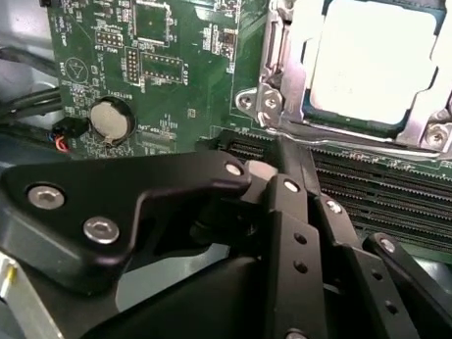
Operator: how wide would u say the cpu located at (373, 52) is
Robot: About 4.4 centimeters.
Operator: How far is the green motherboard located at (172, 12) from the metal-framed socket located at (279, 100)?
Robot: I'd say 5.8 centimeters.
